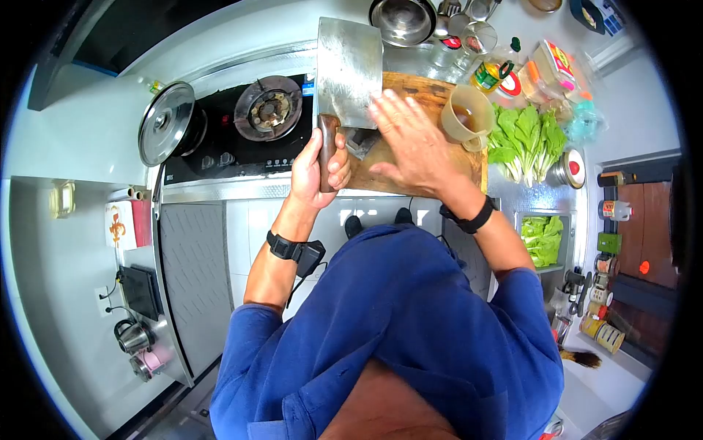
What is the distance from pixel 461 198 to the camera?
0.327m

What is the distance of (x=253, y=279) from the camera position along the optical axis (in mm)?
371

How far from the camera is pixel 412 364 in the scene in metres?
0.156

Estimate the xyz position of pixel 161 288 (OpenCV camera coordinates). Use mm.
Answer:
(-900, 355, 782)

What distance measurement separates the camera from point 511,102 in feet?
2.034

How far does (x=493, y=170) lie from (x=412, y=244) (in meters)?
0.521

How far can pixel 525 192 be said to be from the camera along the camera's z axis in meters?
0.626

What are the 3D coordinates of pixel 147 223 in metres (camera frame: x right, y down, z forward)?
(-0.947, 0.036, 0.767)

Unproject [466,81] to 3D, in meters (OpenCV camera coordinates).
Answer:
(0.456, -0.504, 0.646)

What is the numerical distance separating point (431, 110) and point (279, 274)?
62.3cm

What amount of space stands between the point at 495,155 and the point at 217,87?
1.090m

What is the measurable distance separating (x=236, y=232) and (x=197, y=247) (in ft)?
1.425

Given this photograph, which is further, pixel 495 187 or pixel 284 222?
pixel 495 187

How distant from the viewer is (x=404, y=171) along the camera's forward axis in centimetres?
34.0

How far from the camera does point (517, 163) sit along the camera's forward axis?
609 millimetres

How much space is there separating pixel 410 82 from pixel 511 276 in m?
0.637

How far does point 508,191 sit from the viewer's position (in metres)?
0.642

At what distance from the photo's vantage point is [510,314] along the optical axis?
0.663 ft

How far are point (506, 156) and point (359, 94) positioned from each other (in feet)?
1.961
